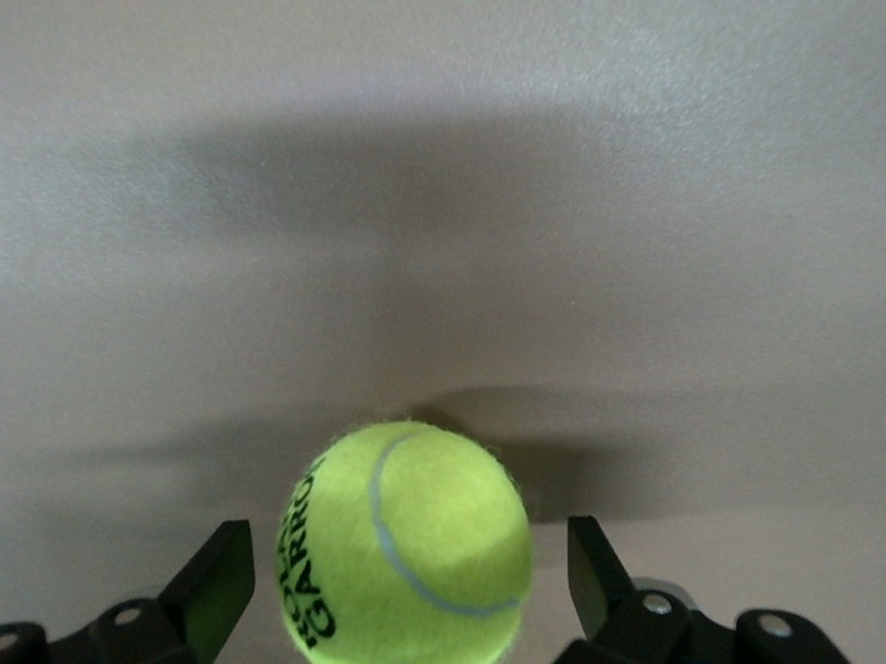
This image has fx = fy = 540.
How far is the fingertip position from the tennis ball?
47 mm

